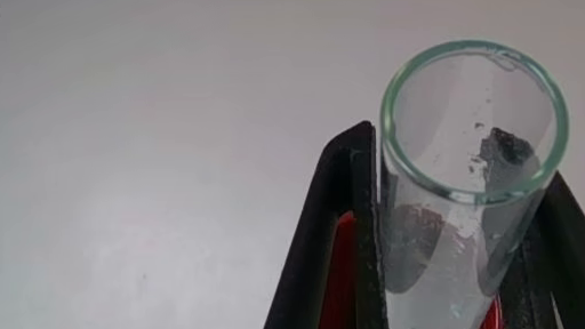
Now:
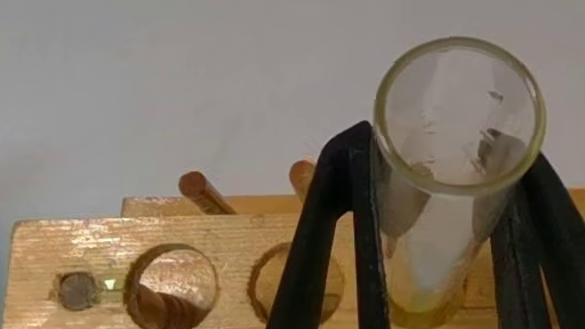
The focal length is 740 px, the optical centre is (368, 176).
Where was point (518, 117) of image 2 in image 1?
moved
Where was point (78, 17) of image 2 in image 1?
out of view
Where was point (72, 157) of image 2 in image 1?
out of view
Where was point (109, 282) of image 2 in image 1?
out of view
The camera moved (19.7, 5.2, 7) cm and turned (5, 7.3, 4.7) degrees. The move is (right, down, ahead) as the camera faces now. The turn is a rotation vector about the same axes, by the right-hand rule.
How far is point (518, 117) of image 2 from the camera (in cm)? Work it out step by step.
In image 1: it moved, so can't triangulate
Depth by eye ≈ 10.2 cm
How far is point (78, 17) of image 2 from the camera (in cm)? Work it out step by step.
In image 1: out of view, so can't triangulate
Depth by eye ≈ 31.1 cm
